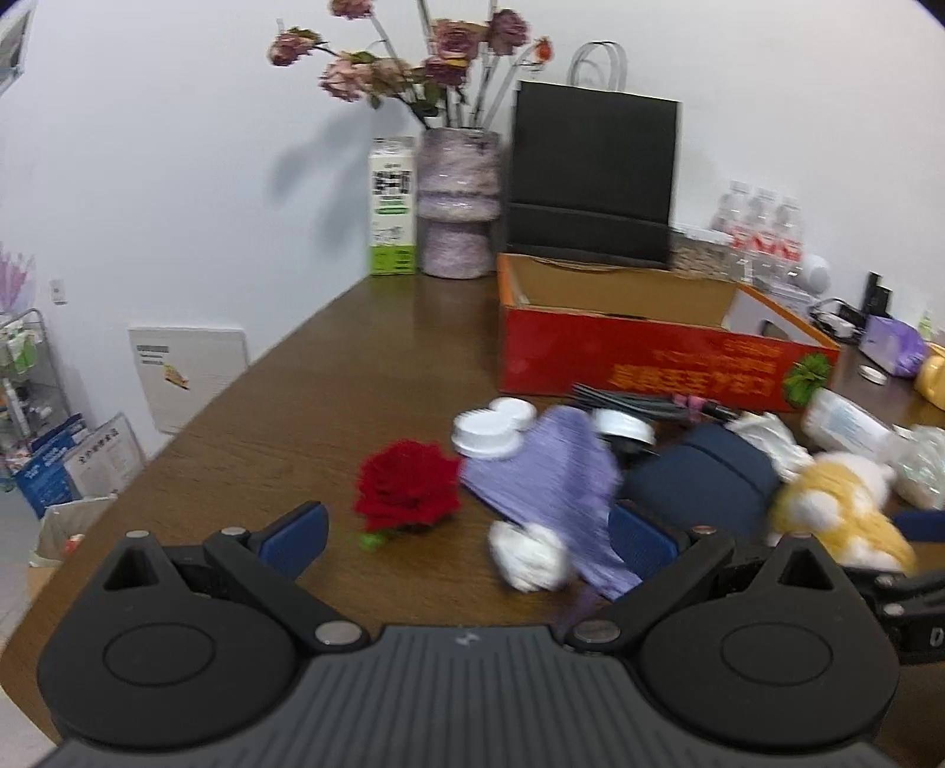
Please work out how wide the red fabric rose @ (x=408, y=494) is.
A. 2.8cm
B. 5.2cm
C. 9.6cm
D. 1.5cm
B
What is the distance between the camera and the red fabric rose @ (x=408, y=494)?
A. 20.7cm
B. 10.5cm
A
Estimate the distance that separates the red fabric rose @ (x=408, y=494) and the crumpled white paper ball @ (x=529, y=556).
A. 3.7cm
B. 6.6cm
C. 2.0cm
B
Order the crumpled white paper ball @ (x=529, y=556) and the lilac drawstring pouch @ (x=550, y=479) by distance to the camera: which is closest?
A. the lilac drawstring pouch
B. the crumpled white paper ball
B
